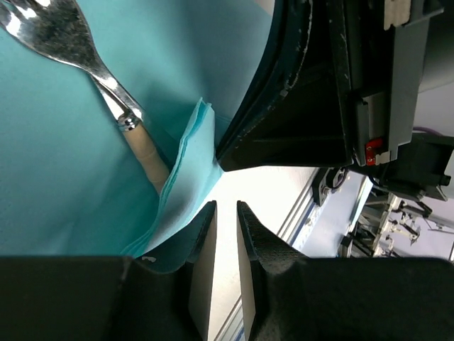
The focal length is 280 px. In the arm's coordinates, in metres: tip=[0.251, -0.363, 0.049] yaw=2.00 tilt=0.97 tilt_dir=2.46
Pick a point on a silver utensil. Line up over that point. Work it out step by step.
Silver utensil: at (60, 32)
Where the gripper would land: (196, 193)
Offset right in the picture ≈ -0.049 m
Offset up in the picture ≈ 0.085 m
Picture right, in the arm's axes = (cos(yaw), sin(yaw)) = (cos(2.00), sin(2.00)) = (-0.416, 0.909)
Picture up, in the arm's axes = (-sin(yaw), cos(yaw)) = (-0.909, -0.416)
Move = offset right × picture right + offset up × picture up = -0.049 × (-0.416, 0.909) + 0.085 × (-0.909, -0.416) = (-0.057, -0.080) m
Target = tip + move = (0.251, -0.363) + (-0.057, -0.080) = (0.194, -0.443) m
Length of the move = √((-0.057)² + (-0.080)²) = 0.098 m
Lined up to begin with (within 0.02 m)? 0.098 ≥ 0.02, so no
